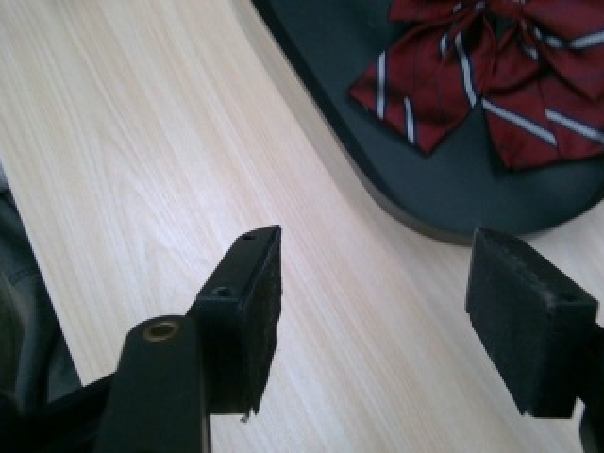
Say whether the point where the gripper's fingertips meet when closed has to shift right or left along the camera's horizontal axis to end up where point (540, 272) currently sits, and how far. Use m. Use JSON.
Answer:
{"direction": "right", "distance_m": 0.027}

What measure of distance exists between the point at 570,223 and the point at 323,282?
0.444 ft

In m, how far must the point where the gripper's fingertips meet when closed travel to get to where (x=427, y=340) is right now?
0.12

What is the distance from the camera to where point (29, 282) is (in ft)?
1.15

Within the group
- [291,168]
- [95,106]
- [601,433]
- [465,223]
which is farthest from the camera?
[95,106]

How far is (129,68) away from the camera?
0.935 feet

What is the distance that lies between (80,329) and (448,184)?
226 mm

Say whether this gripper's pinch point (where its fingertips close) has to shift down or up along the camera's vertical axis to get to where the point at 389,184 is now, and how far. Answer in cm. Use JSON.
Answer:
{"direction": "up", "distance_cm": 3.2}

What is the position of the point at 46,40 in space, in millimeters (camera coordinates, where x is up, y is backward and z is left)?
(133, -306, 181)

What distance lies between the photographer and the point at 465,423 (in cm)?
19.2

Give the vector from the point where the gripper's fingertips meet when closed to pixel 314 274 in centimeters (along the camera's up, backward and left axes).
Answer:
(-1.8, -11.4, 1.1)

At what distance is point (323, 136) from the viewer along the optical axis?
243mm

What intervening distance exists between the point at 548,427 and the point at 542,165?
0.13 metres

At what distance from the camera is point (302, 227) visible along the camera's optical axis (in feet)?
0.76

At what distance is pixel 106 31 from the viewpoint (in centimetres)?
29.7

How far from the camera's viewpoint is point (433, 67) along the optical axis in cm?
22.8

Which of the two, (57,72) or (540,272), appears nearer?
(540,272)

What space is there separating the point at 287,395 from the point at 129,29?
26.4 cm

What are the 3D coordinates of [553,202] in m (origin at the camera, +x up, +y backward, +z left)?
(0.012, -0.203, -0.131)

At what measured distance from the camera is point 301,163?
0.24m

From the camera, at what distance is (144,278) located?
246mm

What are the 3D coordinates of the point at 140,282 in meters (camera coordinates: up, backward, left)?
(-0.032, -0.246, 0.093)

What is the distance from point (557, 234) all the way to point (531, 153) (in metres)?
0.04

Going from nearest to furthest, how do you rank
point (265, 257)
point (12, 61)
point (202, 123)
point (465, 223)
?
point (265, 257)
point (465, 223)
point (202, 123)
point (12, 61)

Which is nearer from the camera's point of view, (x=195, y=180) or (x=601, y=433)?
(x=601, y=433)

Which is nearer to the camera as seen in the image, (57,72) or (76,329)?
(76,329)

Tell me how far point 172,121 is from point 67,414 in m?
0.23
